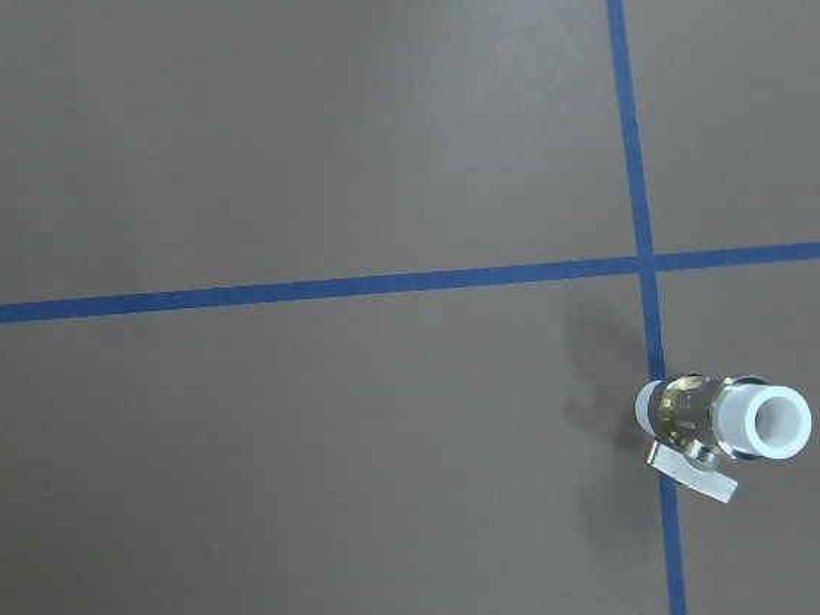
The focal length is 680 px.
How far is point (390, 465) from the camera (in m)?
0.38
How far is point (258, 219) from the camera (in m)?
0.38
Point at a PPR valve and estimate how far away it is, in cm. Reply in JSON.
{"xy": [704, 422], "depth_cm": 33.0}
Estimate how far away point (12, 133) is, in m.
0.37
